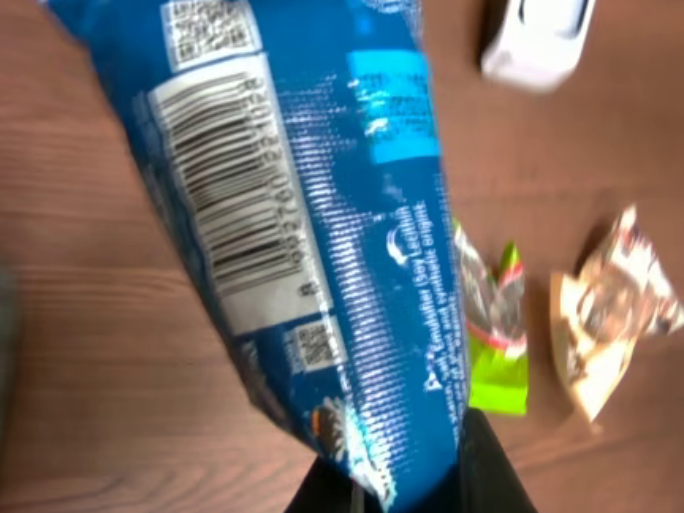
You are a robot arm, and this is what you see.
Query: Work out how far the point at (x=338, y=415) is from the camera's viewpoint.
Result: 69 mm
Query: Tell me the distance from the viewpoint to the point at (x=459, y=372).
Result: 72 mm
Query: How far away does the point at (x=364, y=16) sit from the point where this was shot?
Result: 72 mm
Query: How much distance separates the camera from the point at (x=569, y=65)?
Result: 493 mm
